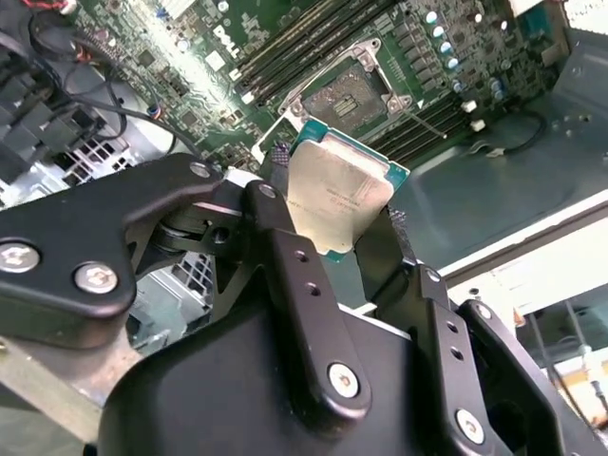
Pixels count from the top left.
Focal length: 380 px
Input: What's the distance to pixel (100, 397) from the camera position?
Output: approx. 5.7 cm
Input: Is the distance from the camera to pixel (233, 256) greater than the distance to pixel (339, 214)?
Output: nope
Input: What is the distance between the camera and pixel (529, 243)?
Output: approx. 23.1 cm
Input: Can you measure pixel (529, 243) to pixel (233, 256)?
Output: approx. 20.1 cm
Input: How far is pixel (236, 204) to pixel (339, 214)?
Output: approx. 5.5 cm
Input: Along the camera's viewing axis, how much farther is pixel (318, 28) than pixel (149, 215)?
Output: approx. 21.5 cm
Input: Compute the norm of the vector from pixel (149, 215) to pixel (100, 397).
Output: approx. 3.9 cm
